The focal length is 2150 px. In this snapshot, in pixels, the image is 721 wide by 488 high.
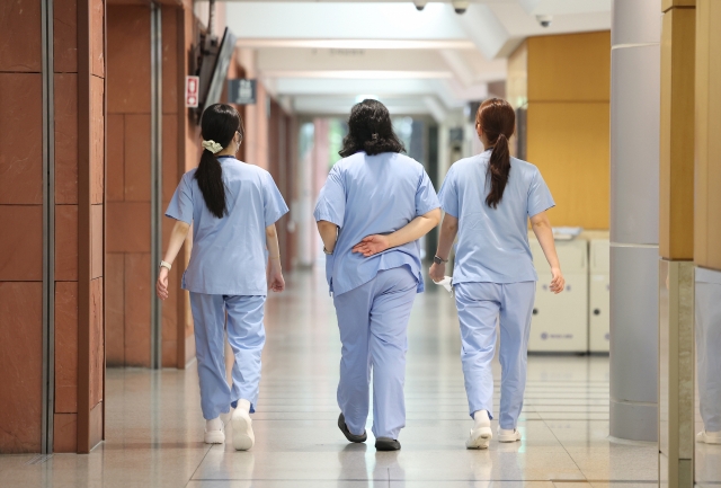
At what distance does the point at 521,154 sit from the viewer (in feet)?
61.4

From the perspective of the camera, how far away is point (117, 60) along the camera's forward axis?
1441cm

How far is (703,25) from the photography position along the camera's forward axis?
6.65 meters

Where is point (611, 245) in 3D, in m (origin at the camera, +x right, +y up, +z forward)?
(1.19, -0.01, 10.19)

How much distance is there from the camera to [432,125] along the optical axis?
44098 mm

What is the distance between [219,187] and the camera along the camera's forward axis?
9.57 meters

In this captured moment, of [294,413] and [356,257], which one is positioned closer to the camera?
[356,257]

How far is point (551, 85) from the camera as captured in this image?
58.7 feet

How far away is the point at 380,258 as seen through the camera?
9.27m

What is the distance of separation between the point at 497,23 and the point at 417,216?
28.7 feet

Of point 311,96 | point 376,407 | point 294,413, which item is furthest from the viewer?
point 311,96

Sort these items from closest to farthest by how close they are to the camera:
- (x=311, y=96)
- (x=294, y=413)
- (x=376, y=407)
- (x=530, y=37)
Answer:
(x=376, y=407) → (x=294, y=413) → (x=530, y=37) → (x=311, y=96)

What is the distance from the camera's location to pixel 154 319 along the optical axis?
1460cm

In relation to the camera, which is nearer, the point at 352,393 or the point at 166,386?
the point at 352,393

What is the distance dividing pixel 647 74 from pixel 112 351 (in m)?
5.85

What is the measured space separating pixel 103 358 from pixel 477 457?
5.98 ft

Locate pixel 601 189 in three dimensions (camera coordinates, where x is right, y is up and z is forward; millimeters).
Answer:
(2004, 450, 17886)

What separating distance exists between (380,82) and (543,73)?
15601mm

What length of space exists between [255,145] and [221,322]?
16.0 m

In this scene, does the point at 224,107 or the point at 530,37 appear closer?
the point at 224,107

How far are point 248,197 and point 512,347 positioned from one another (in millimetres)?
1367

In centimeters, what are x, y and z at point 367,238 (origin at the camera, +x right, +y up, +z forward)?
(3, 2, 926)

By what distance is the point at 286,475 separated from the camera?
27.9 ft
